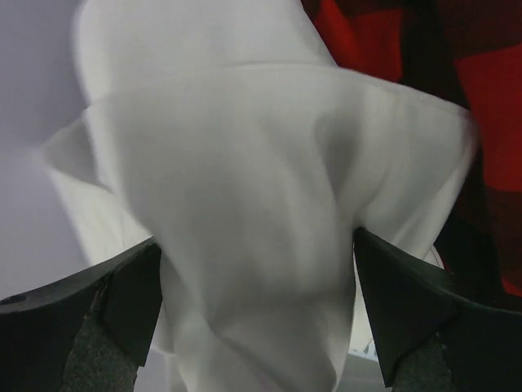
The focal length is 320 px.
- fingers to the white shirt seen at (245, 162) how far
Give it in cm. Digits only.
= 4.1
